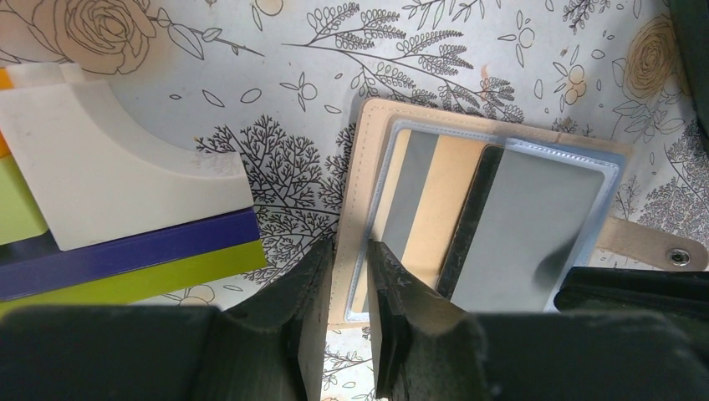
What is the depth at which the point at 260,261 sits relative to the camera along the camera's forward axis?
0.108m

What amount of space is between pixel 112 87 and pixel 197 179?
4.4 centimetres

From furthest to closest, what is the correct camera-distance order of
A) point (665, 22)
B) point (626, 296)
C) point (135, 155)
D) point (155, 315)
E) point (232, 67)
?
point (665, 22), point (626, 296), point (232, 67), point (135, 155), point (155, 315)

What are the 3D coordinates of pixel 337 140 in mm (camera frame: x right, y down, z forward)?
(-7, -24, 137)

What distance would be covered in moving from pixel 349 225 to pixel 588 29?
0.459 feet

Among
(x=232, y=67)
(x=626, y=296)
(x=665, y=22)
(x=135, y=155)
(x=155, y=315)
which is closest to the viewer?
(x=155, y=315)

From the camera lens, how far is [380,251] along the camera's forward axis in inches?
4.95

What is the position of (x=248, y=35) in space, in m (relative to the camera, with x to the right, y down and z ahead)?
(-0.034, -0.054, 0.114)

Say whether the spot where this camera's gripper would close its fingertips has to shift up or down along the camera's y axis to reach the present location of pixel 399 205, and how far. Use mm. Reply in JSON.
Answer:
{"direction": "up", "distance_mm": 18}

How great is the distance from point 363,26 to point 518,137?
3.46 inches

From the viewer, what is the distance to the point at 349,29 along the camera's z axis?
125mm

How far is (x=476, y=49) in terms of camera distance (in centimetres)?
14.4

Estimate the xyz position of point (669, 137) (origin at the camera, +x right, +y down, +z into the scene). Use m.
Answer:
(0.184, -0.039, 0.208)

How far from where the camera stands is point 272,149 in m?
0.129

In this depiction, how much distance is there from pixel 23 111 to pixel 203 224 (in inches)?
1.76

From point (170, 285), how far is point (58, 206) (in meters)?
0.033

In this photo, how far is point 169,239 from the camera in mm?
96

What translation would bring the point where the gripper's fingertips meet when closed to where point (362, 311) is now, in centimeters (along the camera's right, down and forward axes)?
(0.5, 3.1, 1.7)

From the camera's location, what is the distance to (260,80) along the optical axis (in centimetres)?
12.0

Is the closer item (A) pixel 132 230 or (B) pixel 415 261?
(A) pixel 132 230

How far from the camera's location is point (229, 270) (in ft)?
0.348

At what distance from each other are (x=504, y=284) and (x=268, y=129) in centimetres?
13.9

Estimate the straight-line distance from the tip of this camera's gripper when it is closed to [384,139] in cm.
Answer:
4.7

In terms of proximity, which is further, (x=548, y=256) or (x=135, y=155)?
(x=548, y=256)

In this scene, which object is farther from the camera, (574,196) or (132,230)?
(574,196)

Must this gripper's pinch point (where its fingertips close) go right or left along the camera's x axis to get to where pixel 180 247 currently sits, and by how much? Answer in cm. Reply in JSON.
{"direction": "left", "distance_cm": 4.6}

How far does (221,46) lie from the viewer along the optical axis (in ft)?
0.370
